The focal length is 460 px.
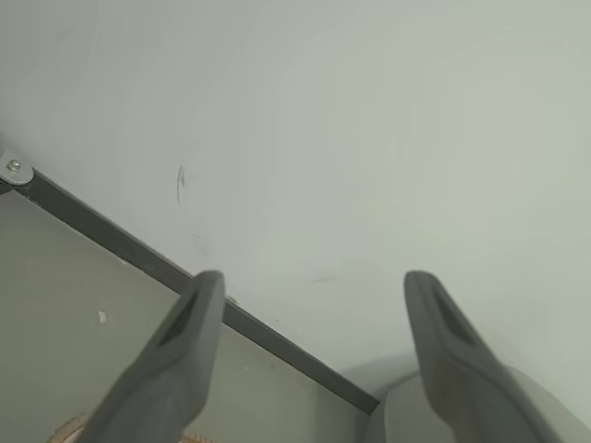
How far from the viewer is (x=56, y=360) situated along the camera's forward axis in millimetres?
543

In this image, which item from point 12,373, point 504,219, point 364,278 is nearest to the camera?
point 12,373

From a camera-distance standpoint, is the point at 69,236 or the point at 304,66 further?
the point at 69,236

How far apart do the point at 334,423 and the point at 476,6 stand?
0.71m

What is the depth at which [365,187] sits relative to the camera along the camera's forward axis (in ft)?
1.98

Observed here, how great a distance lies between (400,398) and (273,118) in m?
0.52

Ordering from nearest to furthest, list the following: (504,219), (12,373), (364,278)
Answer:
1. (12,373)
2. (504,219)
3. (364,278)

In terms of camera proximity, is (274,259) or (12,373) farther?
(274,259)

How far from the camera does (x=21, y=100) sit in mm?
560

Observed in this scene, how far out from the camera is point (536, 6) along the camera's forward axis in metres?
0.46

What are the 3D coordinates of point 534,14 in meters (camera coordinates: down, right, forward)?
(-0.218, 0.251, 0.460)

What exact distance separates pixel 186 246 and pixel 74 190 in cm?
16.9

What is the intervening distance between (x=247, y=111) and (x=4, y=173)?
300mm

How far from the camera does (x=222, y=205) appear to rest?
2.094ft

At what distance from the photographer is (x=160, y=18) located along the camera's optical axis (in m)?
0.49

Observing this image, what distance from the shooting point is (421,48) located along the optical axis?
1.615 ft

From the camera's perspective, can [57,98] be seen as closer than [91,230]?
Yes

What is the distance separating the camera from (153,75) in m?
0.53

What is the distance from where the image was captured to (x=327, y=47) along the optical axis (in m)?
0.50

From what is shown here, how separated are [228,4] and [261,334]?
52.7cm

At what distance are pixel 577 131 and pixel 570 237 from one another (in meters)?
0.17

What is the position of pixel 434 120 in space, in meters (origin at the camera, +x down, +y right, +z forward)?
(-0.121, 0.168, 0.541)

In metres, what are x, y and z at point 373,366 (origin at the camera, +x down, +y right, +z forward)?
(0.268, 0.145, 0.835)
